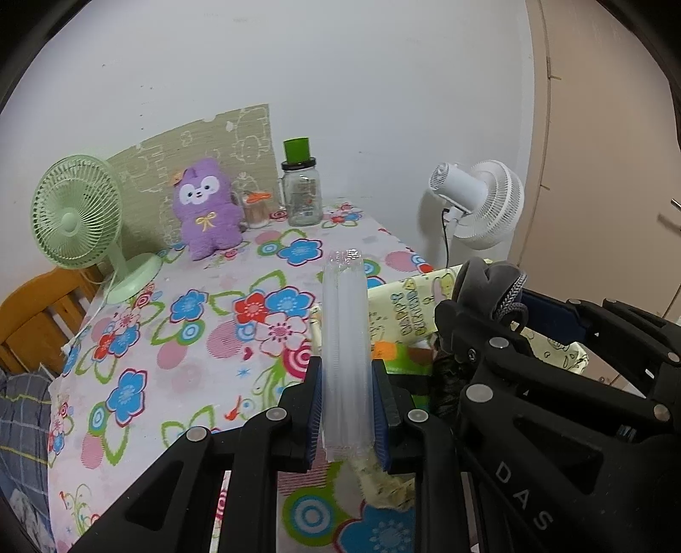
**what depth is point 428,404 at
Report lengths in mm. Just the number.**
185

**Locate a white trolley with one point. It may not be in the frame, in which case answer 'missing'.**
missing

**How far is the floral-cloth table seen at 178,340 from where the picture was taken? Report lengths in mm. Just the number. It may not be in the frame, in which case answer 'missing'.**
320

